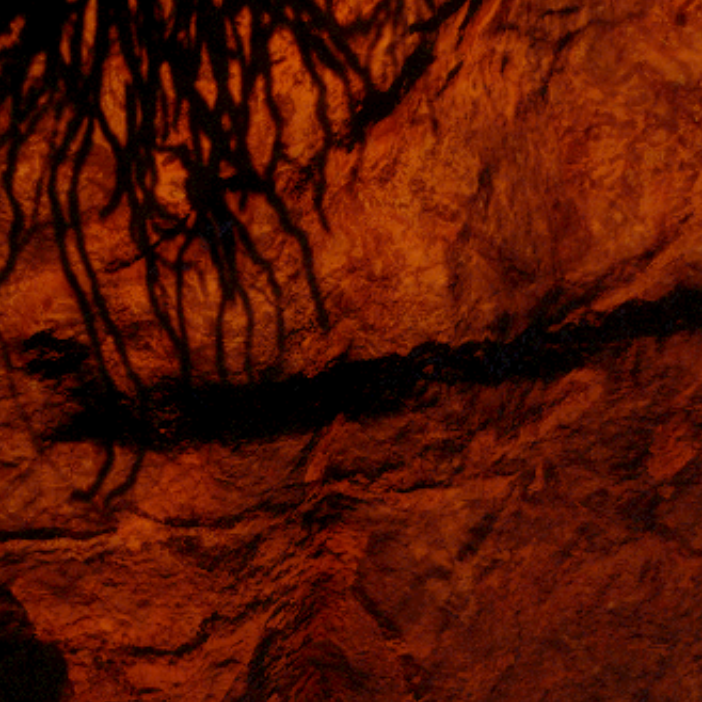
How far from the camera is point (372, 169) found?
1.39 m

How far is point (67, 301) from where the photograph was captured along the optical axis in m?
1.39

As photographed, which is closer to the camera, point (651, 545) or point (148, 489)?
point (148, 489)

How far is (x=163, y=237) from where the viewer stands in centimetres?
139

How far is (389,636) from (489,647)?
0.24 meters

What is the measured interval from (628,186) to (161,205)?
1.03 m

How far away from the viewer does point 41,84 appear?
1.33 meters

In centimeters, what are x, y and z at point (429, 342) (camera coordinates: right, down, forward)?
(15, -2, 149)

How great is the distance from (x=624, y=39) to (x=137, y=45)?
1051mm

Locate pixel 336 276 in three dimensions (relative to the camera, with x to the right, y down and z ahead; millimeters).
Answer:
(-42, -154, 1434)

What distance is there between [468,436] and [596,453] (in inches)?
13.9

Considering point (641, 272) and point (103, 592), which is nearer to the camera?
point (103, 592)

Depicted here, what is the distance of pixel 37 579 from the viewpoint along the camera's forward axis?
1.44m

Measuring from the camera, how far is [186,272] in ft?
4.57

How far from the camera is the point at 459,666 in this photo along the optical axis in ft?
5.60

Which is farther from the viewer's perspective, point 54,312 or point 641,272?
point 641,272

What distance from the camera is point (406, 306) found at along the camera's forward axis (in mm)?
1462

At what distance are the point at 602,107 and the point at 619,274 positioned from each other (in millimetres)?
368

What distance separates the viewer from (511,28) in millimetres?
1472

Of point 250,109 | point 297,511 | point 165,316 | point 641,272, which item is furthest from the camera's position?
point 641,272

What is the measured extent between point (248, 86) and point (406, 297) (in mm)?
525

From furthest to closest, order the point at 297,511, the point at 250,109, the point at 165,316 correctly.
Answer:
the point at 297,511 > the point at 165,316 > the point at 250,109

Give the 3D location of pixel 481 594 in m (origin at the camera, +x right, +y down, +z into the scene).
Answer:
(0.29, 0.57, 1.69)
